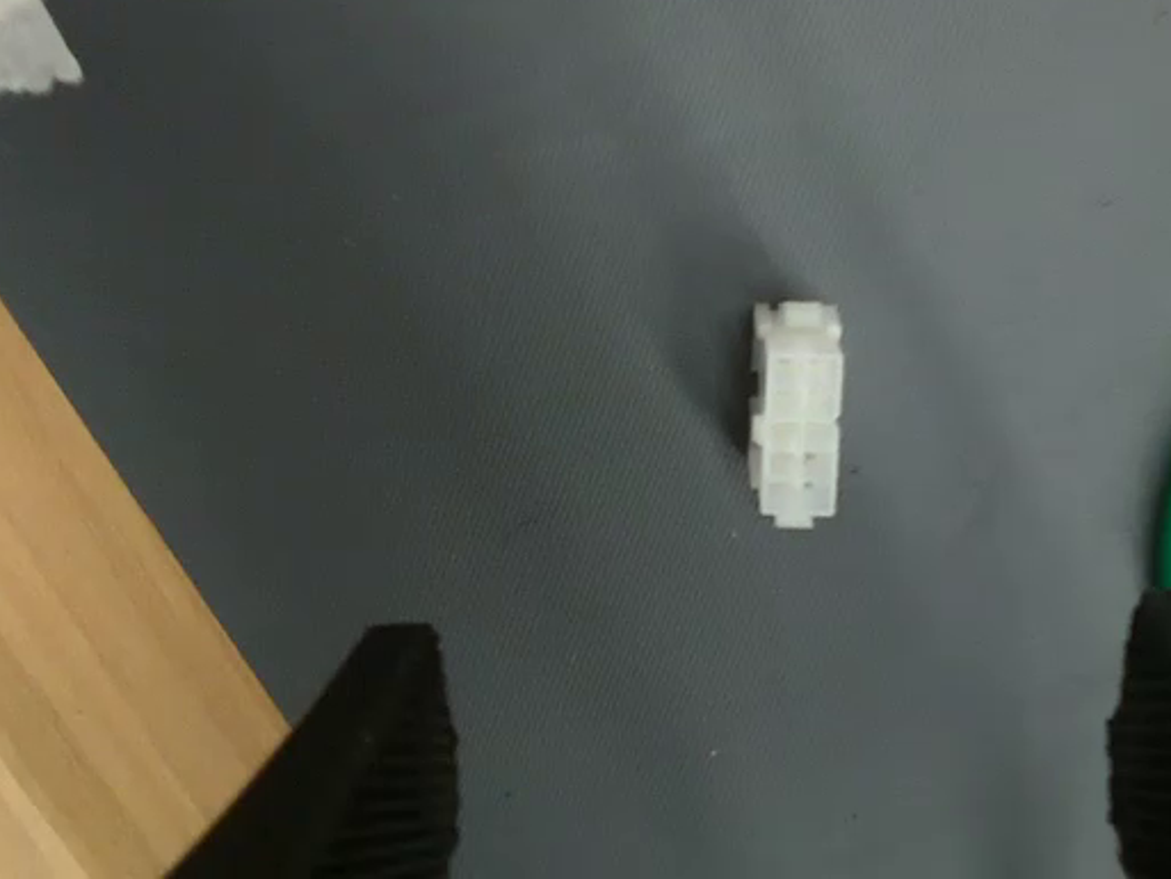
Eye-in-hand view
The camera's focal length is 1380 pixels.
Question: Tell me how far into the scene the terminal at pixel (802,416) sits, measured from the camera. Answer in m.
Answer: about 0.175 metres

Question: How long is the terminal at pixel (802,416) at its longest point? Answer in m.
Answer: about 0.029 metres

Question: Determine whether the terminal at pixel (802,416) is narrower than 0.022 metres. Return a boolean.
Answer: true

